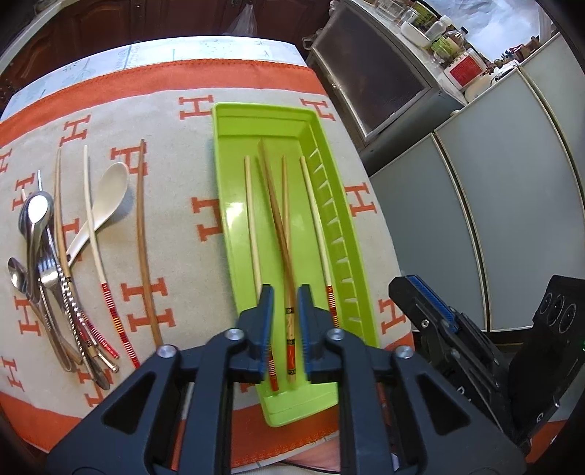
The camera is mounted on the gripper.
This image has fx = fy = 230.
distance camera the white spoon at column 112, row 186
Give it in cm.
16.1 centimeters
